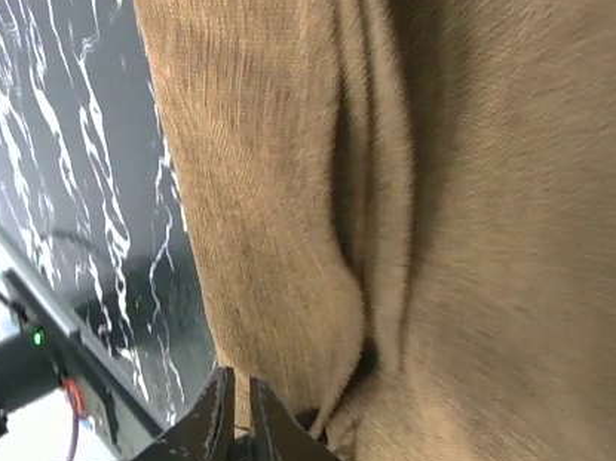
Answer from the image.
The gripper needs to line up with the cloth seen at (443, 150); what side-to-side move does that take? 1.7 inches right
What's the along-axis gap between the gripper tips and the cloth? 0.9 inches
